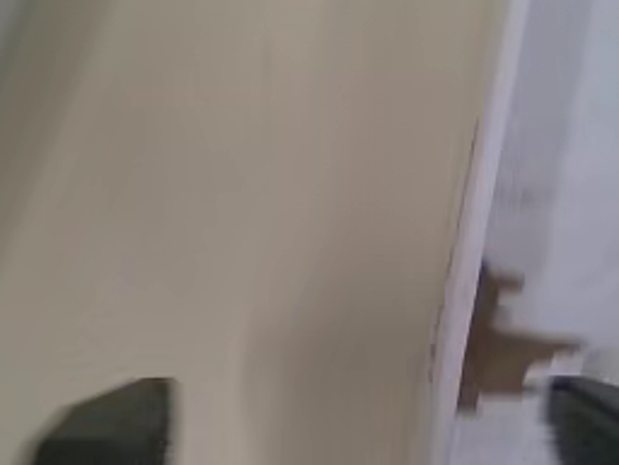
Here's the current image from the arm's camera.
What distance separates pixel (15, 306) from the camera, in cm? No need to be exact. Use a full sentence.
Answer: The camera sees pixel (15, 306) at a depth of 13 cm.
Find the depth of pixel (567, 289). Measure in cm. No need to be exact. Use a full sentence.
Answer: Pixel (567, 289) is at a depth of 13 cm.
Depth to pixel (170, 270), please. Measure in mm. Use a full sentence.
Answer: The camera sees pixel (170, 270) at a depth of 130 mm.
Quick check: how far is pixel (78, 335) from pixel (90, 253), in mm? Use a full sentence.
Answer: Pixel (78, 335) and pixel (90, 253) sit about 11 mm from each other.
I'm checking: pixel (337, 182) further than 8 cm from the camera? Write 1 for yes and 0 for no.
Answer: 1
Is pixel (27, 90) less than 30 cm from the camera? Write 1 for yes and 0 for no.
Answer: 1
